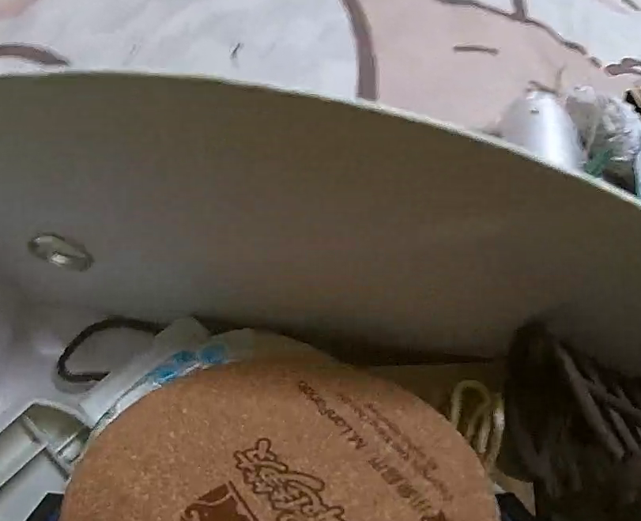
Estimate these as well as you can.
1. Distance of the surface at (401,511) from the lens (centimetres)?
9.4 cm from the camera.
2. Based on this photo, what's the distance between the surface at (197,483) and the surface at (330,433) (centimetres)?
I get 3.3 cm.
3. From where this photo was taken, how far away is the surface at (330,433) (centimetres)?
Roughly 10.8 cm.
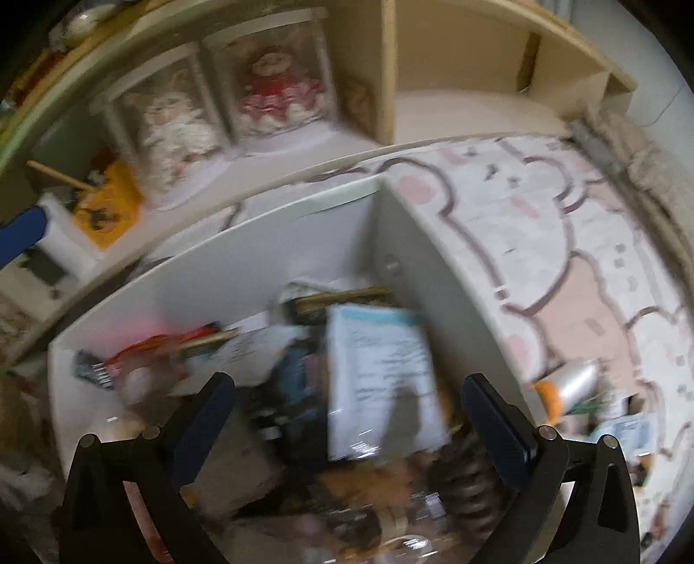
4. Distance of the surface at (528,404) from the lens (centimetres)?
10.2 cm from the camera.
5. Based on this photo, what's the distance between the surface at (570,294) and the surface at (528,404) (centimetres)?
I get 25.0 cm.
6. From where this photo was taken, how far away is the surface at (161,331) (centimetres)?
Roughly 18.5 cm.
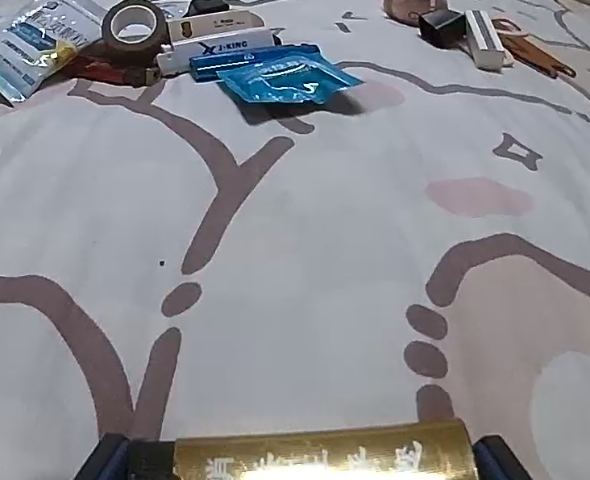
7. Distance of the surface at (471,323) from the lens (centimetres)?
14.0 cm from the camera.
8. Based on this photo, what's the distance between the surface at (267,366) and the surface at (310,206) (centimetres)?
I get 7.3 cm.
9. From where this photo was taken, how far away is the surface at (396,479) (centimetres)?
Roughly 9.3 cm.
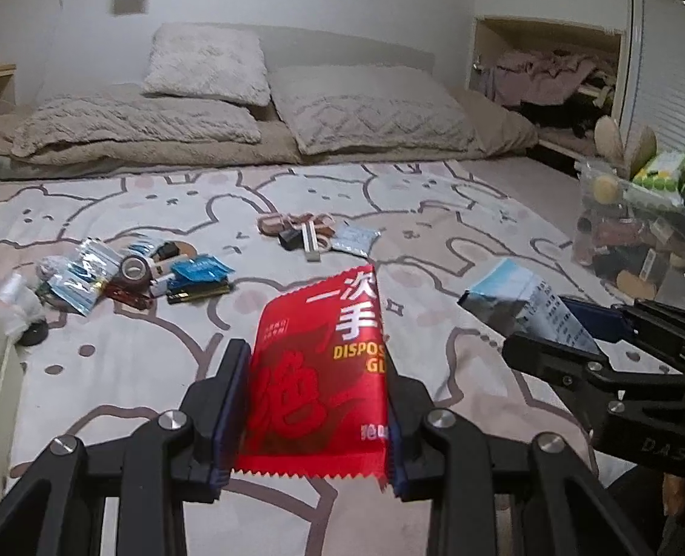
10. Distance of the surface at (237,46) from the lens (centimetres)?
95.8 cm from the camera.
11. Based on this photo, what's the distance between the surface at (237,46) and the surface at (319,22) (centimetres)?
I get 40.2 cm.
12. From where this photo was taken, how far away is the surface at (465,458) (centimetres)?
Roughly 7.0 cm.
